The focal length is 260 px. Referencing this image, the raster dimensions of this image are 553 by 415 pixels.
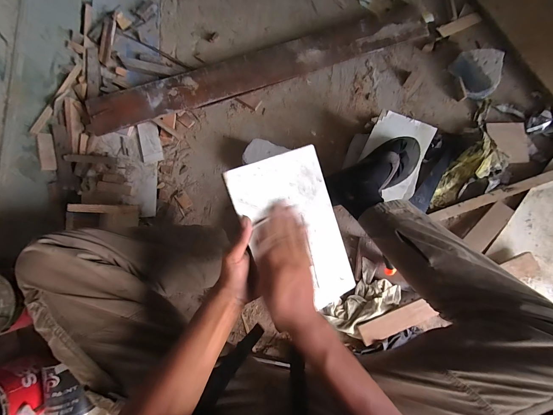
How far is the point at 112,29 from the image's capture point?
83.0 centimetres

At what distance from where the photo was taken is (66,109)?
758 mm

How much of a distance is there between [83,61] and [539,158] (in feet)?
4.693

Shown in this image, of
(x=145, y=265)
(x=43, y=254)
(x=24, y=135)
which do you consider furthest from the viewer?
(x=24, y=135)

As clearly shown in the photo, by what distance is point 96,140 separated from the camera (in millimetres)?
783

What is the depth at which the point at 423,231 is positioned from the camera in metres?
0.499

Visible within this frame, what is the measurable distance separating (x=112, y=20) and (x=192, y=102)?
40.2 cm

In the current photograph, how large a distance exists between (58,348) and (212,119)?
659 millimetres

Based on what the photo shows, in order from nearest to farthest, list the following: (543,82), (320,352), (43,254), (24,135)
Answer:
(320,352)
(43,254)
(24,135)
(543,82)

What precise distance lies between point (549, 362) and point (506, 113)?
2.554 feet

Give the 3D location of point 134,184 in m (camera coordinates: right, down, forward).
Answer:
(-0.416, -0.068, 0.766)

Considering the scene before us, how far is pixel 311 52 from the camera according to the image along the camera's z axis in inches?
31.99

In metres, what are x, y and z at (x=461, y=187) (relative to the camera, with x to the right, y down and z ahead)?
(0.539, -0.059, 0.759)

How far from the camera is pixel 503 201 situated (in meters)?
0.744

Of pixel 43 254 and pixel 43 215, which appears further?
pixel 43 215

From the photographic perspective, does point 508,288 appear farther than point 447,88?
No

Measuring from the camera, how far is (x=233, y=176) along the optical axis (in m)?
0.357

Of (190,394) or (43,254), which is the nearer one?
(190,394)

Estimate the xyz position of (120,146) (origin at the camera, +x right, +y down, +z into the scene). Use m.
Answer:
(-0.475, -0.185, 0.791)

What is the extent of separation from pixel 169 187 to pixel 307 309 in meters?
0.591

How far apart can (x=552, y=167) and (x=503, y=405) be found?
76.6 centimetres

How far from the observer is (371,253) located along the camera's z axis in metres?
0.724

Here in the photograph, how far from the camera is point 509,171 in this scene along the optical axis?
2.601ft
